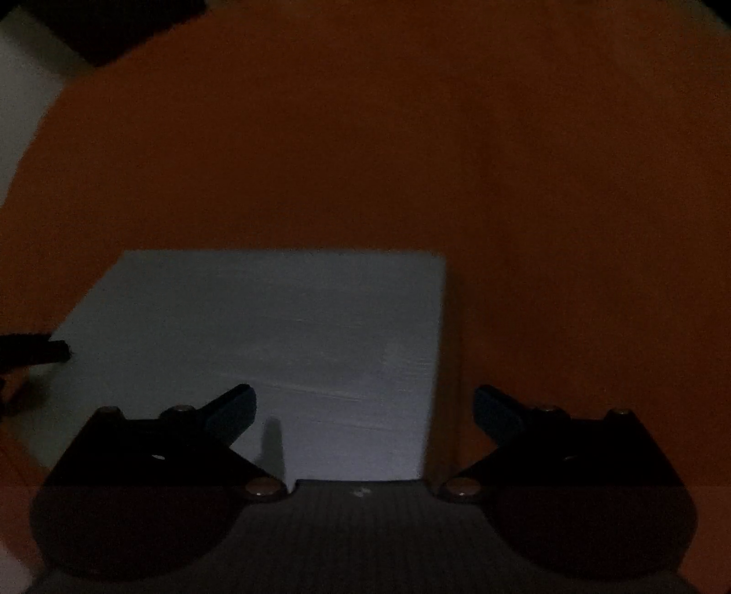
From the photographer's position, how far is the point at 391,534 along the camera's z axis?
45mm

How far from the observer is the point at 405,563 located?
3.9 centimetres

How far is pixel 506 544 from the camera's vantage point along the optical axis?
41 millimetres

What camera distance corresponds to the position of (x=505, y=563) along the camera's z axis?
37mm

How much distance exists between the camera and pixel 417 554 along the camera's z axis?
41mm

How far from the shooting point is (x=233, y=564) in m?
0.036

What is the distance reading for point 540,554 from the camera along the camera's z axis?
0.037m

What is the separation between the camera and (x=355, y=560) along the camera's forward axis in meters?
0.040

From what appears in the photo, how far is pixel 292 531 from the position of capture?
0.045 m
